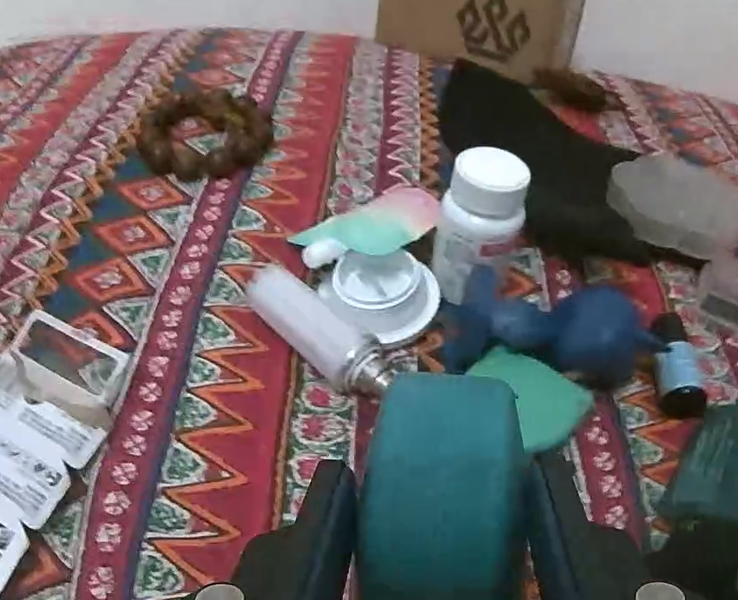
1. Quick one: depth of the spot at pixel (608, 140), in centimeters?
48.8cm
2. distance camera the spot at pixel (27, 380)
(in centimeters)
26.4cm
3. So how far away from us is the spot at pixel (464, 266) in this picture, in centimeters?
32.4cm
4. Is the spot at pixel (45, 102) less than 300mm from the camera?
no
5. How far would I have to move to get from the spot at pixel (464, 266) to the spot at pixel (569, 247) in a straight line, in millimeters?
97mm
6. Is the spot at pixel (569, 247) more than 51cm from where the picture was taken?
no
